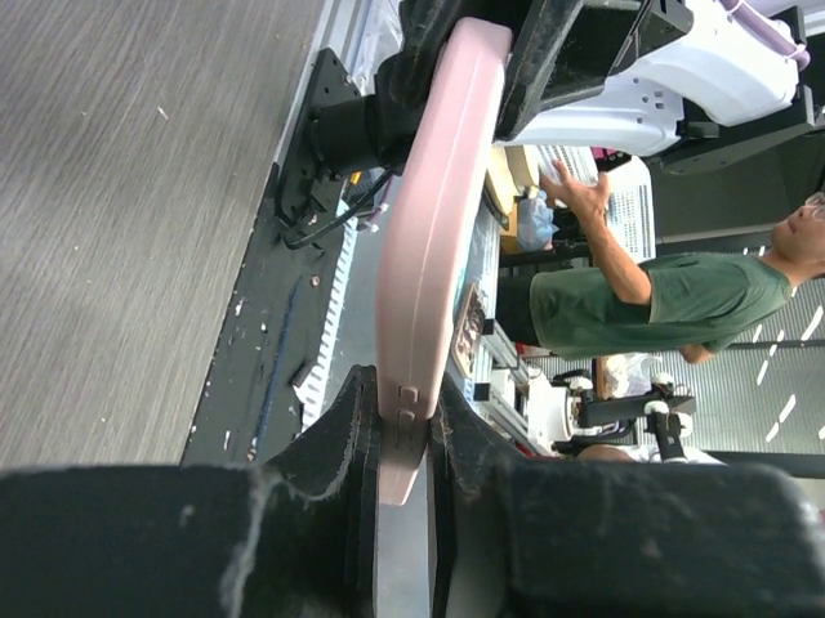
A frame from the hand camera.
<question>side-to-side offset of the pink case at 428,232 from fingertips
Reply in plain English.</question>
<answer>About 5 mm right, I think.</answer>
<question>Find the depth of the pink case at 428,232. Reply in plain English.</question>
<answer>It's roughly 72 mm from the lens.</answer>
